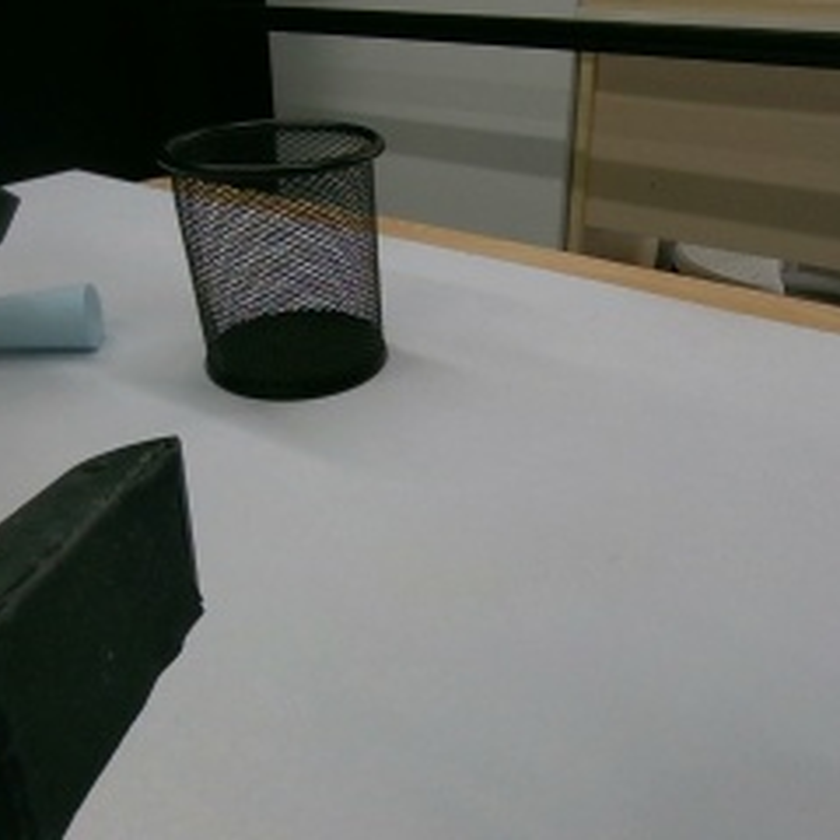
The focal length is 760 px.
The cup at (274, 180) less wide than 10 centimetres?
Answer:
yes
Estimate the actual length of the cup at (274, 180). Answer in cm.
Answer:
12.7 centimetres
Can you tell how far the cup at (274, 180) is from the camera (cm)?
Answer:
27.5 centimetres
